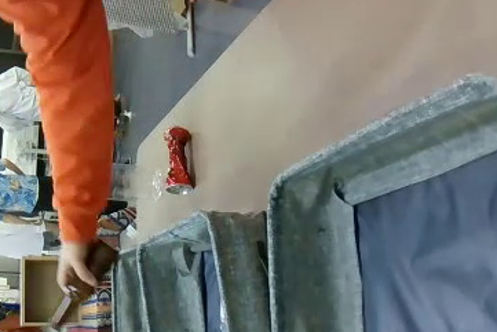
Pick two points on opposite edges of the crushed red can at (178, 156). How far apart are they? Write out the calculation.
Physical size ~ 12.6 cm
Endpoints: (178, 127), (179, 193)
Size in the image = sqrt((179 - 178)**2 + (193 - 127)**2) = 66 px
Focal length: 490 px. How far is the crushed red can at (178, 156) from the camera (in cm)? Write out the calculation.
Distance = focal length * physical size / size in the image = 490 * 12.6 / 66 = 93.5 cm
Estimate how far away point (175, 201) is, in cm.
100.5
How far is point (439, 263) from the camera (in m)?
0.378
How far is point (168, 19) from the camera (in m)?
2.744
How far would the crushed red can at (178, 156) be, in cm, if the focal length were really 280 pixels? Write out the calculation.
Distance = focal length * physical size / size in the image = 280 * 12.6 / 66 = 53.5 cm
